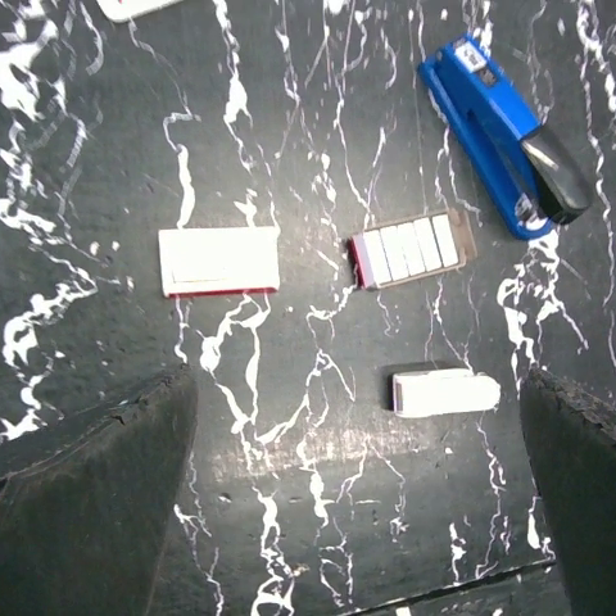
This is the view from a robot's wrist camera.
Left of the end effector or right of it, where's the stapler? Right
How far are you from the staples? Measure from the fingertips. 9.6 in
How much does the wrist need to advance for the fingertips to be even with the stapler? 9.6 in
